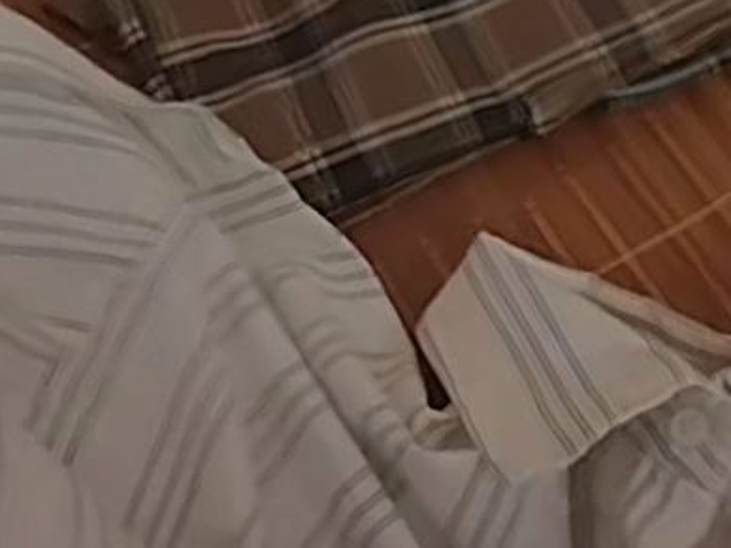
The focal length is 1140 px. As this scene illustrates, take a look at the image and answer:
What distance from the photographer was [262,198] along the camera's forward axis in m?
0.387

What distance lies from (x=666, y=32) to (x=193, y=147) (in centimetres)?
17.7

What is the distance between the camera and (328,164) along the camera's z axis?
412 millimetres

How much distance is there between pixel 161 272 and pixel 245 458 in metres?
0.061

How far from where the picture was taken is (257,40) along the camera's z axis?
439 millimetres

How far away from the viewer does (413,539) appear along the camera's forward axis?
1.128 ft

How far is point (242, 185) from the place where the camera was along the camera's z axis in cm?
38.5

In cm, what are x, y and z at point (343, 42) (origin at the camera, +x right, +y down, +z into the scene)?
(-0.8, -8.8, 42.7)

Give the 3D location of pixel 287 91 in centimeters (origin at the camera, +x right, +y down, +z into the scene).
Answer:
(-2.9, -6.8, 42.3)

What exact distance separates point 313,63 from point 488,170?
0.078 metres

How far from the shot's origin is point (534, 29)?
42.0 cm

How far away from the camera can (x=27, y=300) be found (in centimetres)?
34.3

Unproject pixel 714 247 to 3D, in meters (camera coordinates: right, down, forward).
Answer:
(0.127, -0.010, 0.408)

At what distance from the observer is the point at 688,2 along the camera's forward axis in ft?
1.342

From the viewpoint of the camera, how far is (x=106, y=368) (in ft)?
1.126
